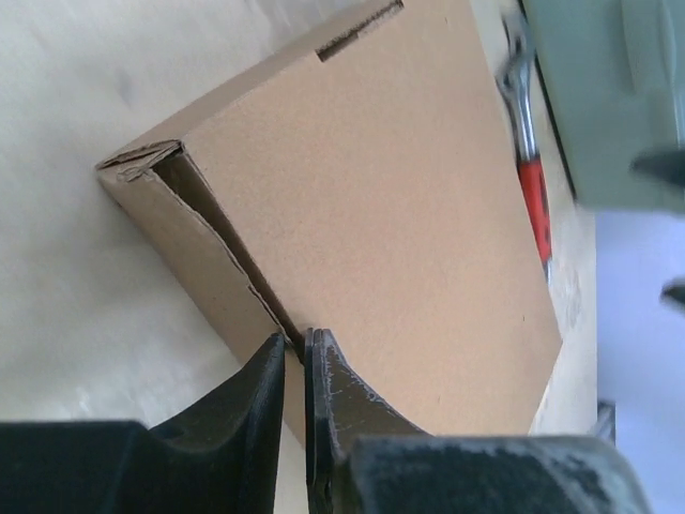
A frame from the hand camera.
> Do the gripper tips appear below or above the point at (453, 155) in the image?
below
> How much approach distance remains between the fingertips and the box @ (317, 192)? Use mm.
38 millimetres
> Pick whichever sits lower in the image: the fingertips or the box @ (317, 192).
the fingertips
